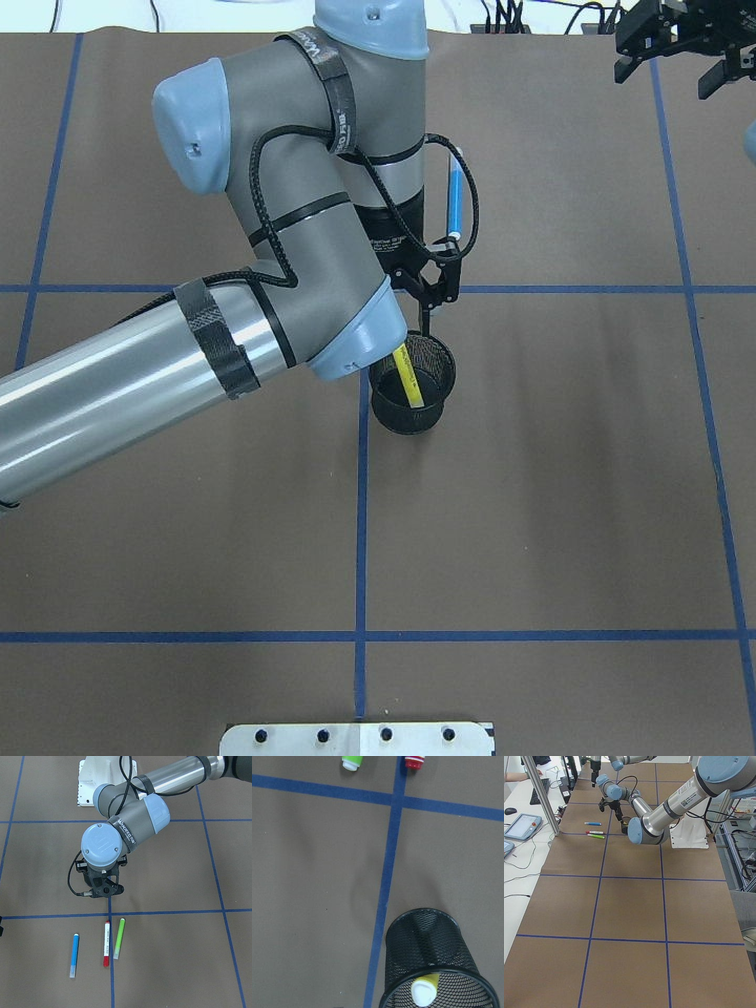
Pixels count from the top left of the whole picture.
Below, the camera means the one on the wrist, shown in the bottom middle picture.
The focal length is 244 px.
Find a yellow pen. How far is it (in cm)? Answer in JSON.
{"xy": [423, 991], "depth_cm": 15.9}
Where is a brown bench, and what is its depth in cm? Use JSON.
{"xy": [296, 887], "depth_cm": 24.5}
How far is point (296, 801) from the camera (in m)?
0.216
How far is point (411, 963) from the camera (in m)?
0.193
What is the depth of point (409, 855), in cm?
23.3
